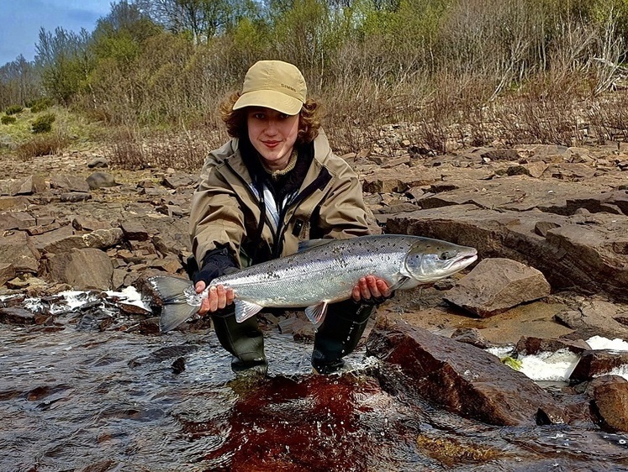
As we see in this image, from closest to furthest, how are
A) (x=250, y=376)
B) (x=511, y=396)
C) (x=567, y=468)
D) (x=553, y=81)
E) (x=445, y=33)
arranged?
(x=567, y=468), (x=511, y=396), (x=250, y=376), (x=553, y=81), (x=445, y=33)

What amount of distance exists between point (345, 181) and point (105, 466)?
239 centimetres

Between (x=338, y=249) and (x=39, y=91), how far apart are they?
185ft

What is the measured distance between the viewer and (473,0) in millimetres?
33969

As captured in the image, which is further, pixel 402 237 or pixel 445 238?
pixel 445 238

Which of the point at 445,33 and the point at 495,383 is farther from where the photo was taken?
the point at 445,33

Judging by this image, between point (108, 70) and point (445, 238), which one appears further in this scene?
point (108, 70)

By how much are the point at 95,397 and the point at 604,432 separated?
10.9 feet

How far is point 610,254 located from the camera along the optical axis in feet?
18.8

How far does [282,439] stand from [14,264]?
5885 mm

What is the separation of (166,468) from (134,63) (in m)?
42.3

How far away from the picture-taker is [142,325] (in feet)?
20.5

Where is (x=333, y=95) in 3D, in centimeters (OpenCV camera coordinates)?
(77, -561, 2462)

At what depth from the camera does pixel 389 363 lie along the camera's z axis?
433 centimetres

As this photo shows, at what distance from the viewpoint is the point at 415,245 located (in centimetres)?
371

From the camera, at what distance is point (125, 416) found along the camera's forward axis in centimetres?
402

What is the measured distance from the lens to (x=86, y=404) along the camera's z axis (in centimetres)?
427

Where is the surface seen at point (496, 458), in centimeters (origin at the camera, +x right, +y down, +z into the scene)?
(95, 117, 323)

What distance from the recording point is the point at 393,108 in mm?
22719

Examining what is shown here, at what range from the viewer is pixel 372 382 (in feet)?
14.3

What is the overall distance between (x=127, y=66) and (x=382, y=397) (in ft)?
138

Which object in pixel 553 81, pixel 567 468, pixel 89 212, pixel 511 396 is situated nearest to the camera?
pixel 567 468

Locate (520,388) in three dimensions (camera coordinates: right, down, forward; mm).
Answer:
(1278, 943, 3822)
